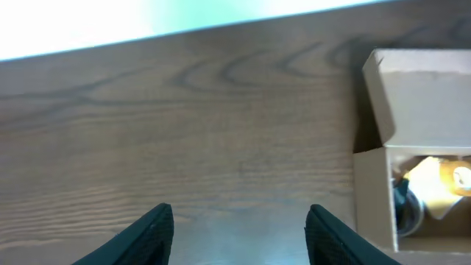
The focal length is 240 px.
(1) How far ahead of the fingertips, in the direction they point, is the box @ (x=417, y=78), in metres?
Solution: 0.296m
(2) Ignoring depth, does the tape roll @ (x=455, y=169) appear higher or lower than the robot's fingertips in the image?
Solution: Higher
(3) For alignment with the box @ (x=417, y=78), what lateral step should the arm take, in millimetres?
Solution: Right by 280mm
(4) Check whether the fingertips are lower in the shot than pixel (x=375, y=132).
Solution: Yes
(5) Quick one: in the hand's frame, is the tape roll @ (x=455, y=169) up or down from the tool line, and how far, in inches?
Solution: Down by 5.7in
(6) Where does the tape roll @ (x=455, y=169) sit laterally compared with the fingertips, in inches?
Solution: Right by 13.5in
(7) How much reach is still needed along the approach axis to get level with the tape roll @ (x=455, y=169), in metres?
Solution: 0.239m
